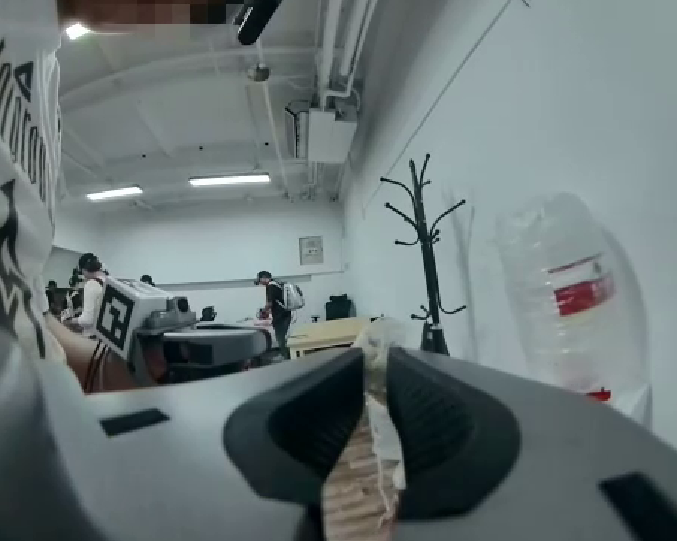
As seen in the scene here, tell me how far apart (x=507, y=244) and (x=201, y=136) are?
393.7cm

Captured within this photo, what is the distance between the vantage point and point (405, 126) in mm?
1414

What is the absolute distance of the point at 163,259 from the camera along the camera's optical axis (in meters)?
4.176

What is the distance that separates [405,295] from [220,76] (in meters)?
2.834

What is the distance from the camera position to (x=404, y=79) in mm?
1283

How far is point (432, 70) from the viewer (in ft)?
3.049

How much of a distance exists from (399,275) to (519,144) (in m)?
1.500

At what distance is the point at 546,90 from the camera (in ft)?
1.237

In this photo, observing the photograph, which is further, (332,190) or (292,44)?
(332,190)

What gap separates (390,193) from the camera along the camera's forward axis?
1953 millimetres

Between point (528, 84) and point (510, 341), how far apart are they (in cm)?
99.0

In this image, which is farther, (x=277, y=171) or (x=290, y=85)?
(x=277, y=171)

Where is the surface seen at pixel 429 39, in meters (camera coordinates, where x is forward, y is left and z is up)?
(0.856, -0.512, 1.395)

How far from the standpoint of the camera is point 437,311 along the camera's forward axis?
93.0 cm

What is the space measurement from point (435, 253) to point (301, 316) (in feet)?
12.334

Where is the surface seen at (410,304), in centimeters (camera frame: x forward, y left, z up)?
(181.3, -59.0, -29.1)

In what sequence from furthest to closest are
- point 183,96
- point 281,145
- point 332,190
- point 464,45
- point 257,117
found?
point 332,190 → point 281,145 → point 257,117 → point 183,96 → point 464,45

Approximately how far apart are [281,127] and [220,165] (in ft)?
4.248

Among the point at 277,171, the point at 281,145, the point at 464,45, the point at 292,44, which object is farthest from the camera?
the point at 277,171

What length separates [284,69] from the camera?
1787mm

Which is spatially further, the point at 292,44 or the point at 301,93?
the point at 301,93

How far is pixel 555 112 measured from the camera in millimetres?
382

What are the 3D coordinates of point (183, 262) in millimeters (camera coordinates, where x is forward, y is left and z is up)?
(4254, 3186, 82)
